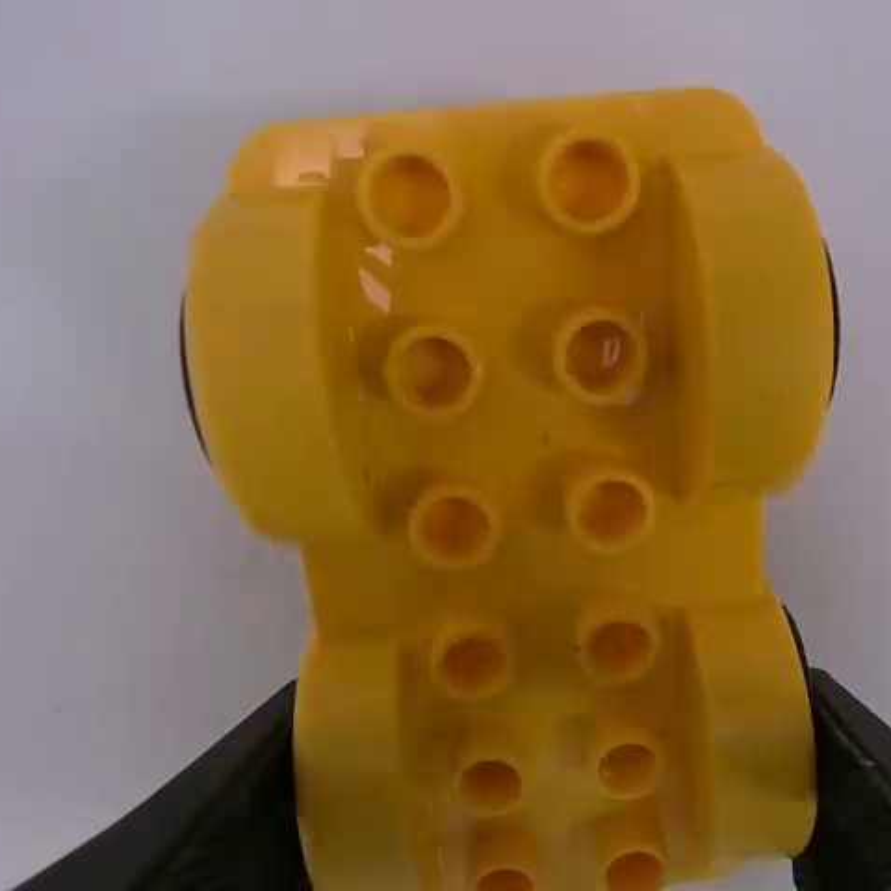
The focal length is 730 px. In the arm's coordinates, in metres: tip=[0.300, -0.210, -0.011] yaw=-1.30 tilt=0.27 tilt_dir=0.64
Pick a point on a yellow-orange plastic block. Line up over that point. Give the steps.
Yellow-orange plastic block: pixel (509, 348)
Going straight down, the gripper lands at: (556, 715)
Gap right in the image ≈ -0.002 m
Gap up in the image ≈ 0.048 m
Image right, in the arm's axes = (cos(yaw), sin(yaw)) = (cos(-1.30), sin(-1.30)) = (0.267, -0.964)
Image up, in the arm's axes = (-sin(yaw), cos(yaw)) = (0.964, 0.267)
Move = gap right * image right + gap up * image up = -0.002 * (0.267, -0.964) + 0.048 * (0.964, 0.267) = (0.046, 0.015) m
Target = tip + move = (0.300, -0.210) + (0.046, 0.015) = (0.346, -0.195) m
Length of the move = sqrt(0.046^2 + 0.015^2) = 0.048 m
Lined up before moving (within 0.02 m)? 0.048 >= 0.02, so no
